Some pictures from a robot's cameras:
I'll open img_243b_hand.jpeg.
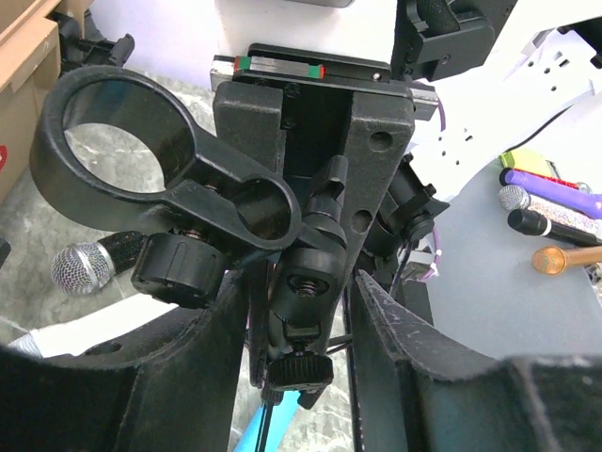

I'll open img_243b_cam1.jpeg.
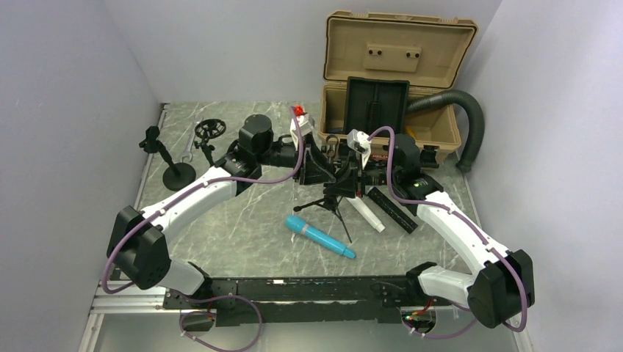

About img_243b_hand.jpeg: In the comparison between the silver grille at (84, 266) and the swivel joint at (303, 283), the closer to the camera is the swivel joint.
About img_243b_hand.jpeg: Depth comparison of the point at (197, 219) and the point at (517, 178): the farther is the point at (517, 178).
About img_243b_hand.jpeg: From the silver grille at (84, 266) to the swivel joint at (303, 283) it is 33 cm.
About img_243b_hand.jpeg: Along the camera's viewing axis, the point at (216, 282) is 9 cm out.
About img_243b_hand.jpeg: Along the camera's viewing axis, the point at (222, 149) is 10 cm out.
